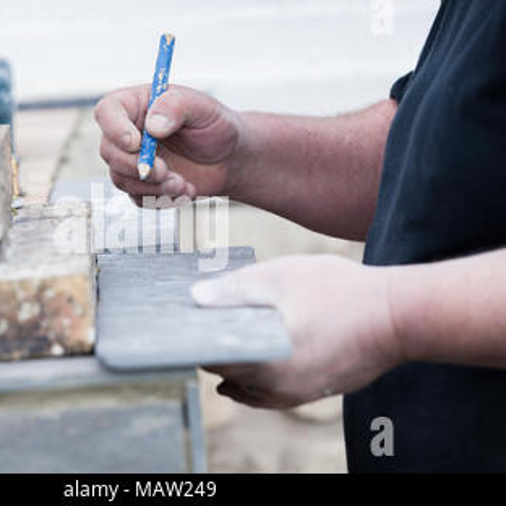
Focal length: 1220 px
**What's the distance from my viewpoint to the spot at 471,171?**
Approximately 872 millimetres.

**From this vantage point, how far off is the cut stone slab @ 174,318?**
The cut stone slab @ 174,318 sits about 769 millimetres away.

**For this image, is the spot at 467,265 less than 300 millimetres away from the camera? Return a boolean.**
false

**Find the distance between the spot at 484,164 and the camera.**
Close to 869 millimetres.

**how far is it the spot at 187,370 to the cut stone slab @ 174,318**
Looks like 52 millimetres.

